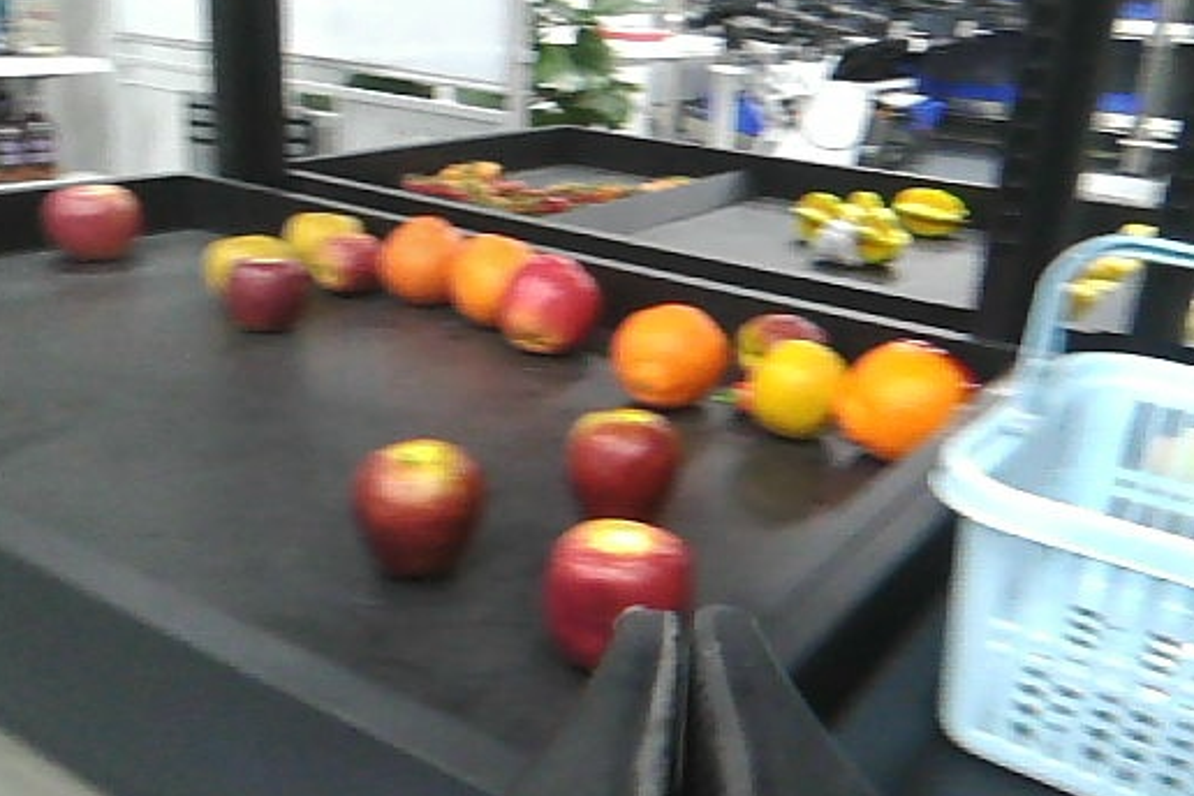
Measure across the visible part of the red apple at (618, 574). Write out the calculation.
True size ~ 8.1 cm
Edges: (548, 618), (678, 539)
Apparent size = sqrt((678 - 548)**2 + (618 - 539)**2) = 152 px
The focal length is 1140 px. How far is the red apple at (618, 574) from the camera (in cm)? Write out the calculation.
Distance from the camera = focal length * true size / apparent size = 1140 * 8.1 / 152 = 60.8 cm
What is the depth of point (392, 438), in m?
0.907
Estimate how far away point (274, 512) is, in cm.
77.4
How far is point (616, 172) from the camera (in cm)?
217.0
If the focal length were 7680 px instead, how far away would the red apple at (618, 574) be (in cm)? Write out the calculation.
Distance from the camera = focal length * true size / apparent size = 7680 * 8.1 / 152 = 409.3 cm
